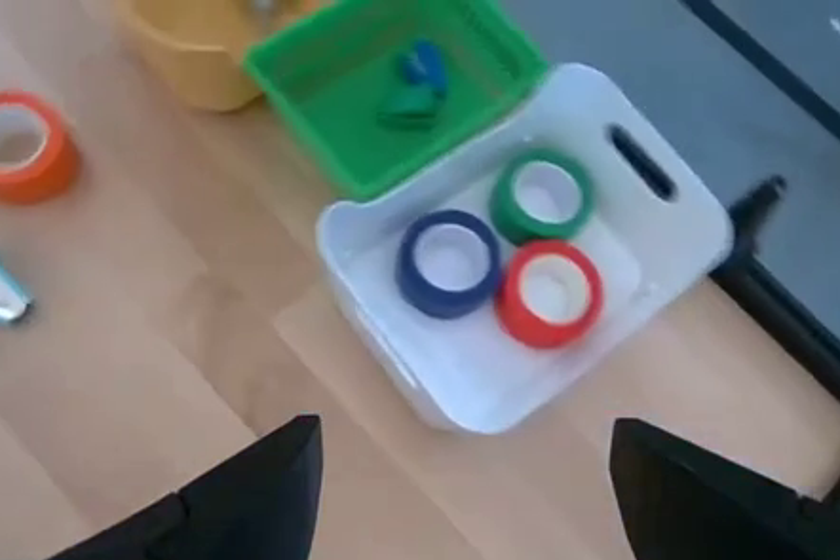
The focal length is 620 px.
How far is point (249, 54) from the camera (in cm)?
34.6
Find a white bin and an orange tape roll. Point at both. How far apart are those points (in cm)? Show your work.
White bin: at (476, 380), depth ~ 36.9 cm
Orange tape roll: at (10, 145), depth ~ 37.1 cm
Gap across the image ~ 31.6 cm
Depth gap = 37.1 - 36.9 = 0.2 cm
Total distance = sqrt(gap across the image**2 + depth gap**2) = sqrt(31.6**2 + 0.2**2) = 31.6 cm
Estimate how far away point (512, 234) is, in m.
0.386
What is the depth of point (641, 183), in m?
0.366
